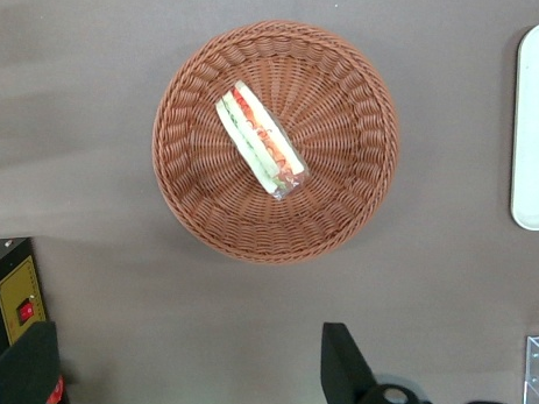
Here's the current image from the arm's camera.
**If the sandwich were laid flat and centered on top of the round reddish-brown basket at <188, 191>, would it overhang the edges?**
no

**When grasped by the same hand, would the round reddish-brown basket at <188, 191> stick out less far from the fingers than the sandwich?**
no

